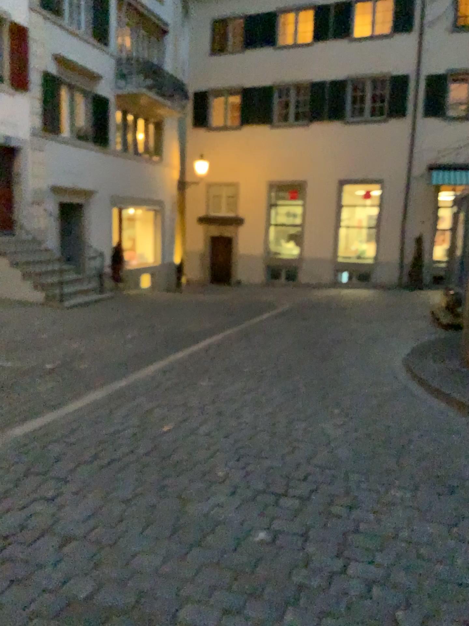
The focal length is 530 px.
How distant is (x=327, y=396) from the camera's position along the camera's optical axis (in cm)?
477

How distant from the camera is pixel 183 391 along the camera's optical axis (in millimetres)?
4828

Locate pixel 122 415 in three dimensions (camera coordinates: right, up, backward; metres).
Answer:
(-0.86, -0.85, -4.09)

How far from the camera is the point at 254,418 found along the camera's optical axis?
414cm

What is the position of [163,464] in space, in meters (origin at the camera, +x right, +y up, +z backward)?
(-0.43, -0.97, -3.22)

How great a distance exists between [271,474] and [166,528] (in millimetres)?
840

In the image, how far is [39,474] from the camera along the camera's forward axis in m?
3.03

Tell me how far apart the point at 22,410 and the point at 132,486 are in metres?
1.60

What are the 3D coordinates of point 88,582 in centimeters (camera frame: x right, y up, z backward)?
(-58, -110, -210)

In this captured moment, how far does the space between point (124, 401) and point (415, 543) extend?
2685 mm

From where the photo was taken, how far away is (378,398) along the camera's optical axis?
4.75 metres

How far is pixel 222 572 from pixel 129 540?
48cm

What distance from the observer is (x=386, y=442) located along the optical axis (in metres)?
3.72

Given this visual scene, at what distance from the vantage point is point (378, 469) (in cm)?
327

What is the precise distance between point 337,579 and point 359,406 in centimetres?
246

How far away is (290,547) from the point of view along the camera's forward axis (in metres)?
2.38

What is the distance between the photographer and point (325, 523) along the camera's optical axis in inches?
103
